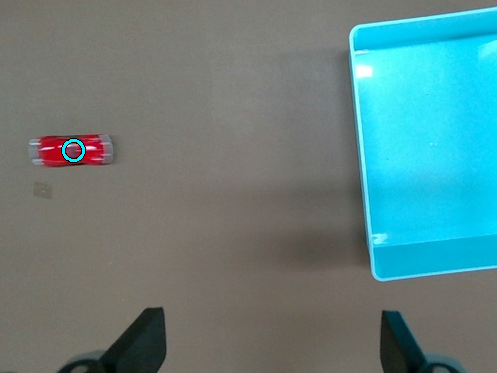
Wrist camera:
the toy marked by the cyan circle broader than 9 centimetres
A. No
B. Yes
A
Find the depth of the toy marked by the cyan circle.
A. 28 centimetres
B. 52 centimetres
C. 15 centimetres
B
